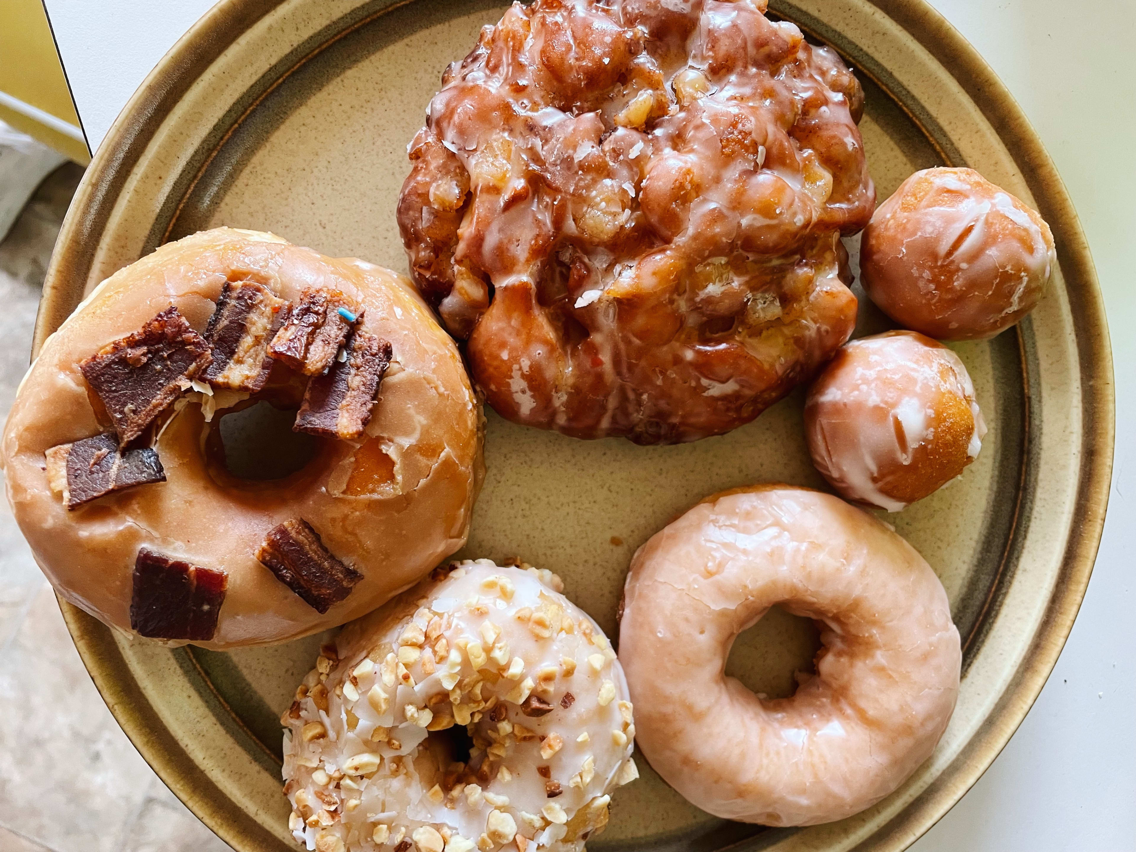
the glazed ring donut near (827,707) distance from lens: 27.3 centimeters.
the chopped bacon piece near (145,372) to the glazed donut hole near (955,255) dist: 19.0 centimeters.
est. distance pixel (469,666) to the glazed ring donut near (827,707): 9.9 centimeters.
